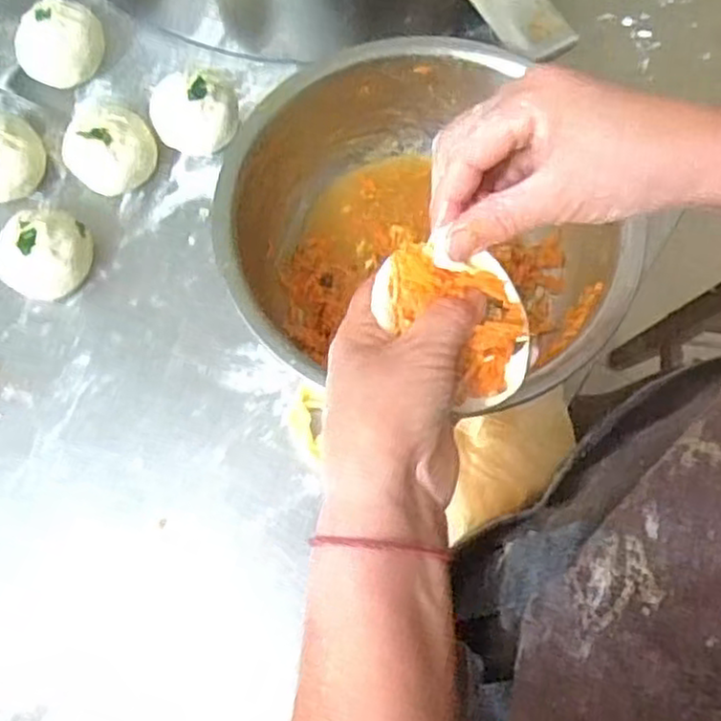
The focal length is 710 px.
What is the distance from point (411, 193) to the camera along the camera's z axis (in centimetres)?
51.3

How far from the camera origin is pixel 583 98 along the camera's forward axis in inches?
11.58

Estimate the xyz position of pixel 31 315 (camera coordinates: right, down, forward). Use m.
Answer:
(-0.227, -0.031, 0.490)

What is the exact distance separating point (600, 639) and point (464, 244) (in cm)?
18.2

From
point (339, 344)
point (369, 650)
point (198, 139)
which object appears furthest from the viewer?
point (198, 139)

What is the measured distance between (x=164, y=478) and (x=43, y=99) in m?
0.30

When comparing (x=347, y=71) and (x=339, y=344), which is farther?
(x=347, y=71)

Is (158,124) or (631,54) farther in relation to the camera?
(631,54)

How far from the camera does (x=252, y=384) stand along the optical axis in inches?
18.86

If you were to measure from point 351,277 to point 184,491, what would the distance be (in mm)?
181

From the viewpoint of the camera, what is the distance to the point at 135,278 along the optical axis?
0.50 meters

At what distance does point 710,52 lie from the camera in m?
0.57

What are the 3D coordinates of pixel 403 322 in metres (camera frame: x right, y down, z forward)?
(0.020, -0.018, 0.331)

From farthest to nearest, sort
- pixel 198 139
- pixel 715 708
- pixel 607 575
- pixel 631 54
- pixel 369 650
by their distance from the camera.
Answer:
pixel 631 54 → pixel 198 139 → pixel 369 650 → pixel 607 575 → pixel 715 708

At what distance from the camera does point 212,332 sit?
0.49 meters

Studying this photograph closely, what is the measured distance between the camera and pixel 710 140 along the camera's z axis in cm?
28.9

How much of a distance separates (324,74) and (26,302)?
0.26 metres

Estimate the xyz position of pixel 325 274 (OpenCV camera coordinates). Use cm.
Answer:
(-2.4, -5.8, 48.6)

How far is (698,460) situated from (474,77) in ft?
1.11

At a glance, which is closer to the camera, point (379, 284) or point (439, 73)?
point (379, 284)

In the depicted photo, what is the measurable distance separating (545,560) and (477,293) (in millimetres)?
123

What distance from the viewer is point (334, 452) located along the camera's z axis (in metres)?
0.28

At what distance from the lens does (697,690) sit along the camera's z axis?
0.17 meters
